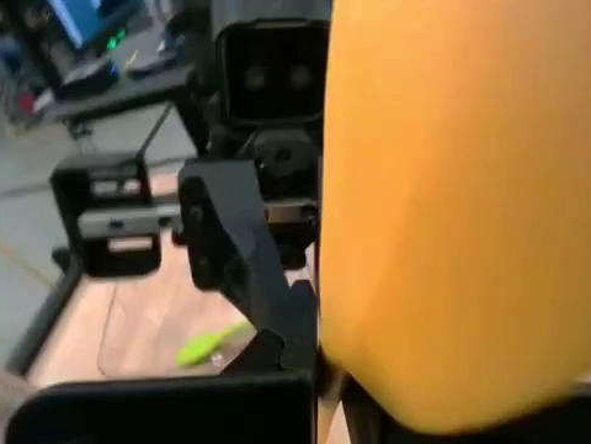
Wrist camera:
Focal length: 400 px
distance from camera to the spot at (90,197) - 16.5 centimetres
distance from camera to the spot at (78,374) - 55.3 centimetres
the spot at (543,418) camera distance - 3.6 centimetres
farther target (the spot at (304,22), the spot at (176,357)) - The spot at (176,357)
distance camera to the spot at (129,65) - 106.2 centimetres
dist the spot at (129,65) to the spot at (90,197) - 105.0 centimetres
